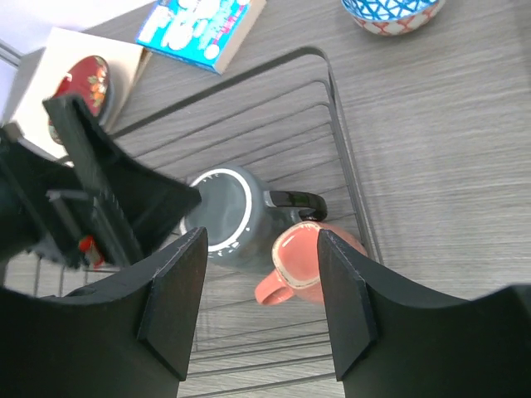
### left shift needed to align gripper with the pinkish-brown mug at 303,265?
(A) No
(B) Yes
A

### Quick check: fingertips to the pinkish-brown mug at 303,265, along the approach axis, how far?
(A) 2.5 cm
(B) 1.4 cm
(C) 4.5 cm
A

